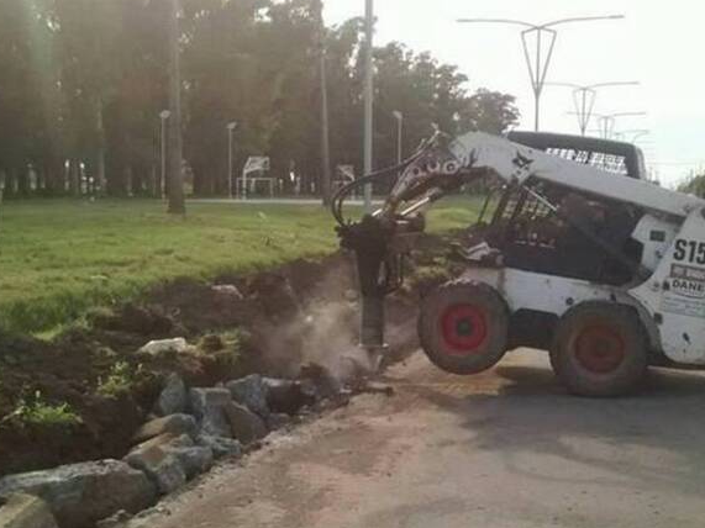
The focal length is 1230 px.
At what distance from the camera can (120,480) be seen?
7.47m

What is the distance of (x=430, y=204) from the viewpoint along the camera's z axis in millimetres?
12604

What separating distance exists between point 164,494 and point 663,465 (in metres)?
3.42

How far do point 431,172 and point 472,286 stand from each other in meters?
1.21

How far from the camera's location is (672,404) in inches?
433

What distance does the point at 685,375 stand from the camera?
41.6ft

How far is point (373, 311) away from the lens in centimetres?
1227

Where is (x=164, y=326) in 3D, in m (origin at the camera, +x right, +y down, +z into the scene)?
(-1.88, 0.62, 12.31)

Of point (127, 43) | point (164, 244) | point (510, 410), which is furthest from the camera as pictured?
point (127, 43)

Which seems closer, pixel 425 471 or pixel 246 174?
pixel 425 471

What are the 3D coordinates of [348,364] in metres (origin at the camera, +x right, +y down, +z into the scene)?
(-0.04, 1.04, 12.66)

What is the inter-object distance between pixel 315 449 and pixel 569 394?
11.0 feet

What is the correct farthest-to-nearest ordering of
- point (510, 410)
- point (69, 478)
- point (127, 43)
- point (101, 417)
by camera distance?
1. point (127, 43)
2. point (510, 410)
3. point (101, 417)
4. point (69, 478)

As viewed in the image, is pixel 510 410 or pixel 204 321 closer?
pixel 510 410

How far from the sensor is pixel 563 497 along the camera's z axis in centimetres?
756

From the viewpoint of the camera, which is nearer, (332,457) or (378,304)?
(332,457)

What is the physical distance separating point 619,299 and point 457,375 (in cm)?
188

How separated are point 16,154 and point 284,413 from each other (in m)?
57.0

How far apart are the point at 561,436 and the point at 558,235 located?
2.97 meters

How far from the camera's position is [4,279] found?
44.2 feet

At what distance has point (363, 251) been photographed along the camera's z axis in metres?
12.1

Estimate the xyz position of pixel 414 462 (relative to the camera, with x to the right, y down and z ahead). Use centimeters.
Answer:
(44, 140, 863)

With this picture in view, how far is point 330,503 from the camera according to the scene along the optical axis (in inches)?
295
